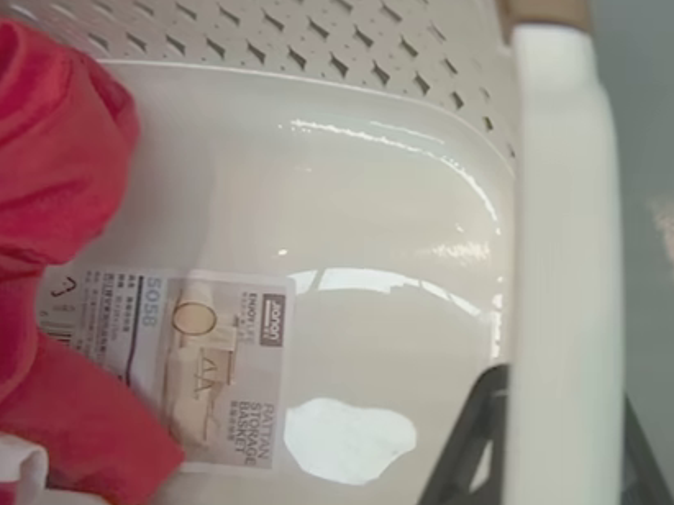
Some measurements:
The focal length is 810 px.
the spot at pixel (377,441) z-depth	23.4cm
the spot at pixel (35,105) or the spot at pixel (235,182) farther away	the spot at pixel (235,182)
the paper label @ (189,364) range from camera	25.6cm
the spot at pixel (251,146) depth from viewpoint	25.4cm
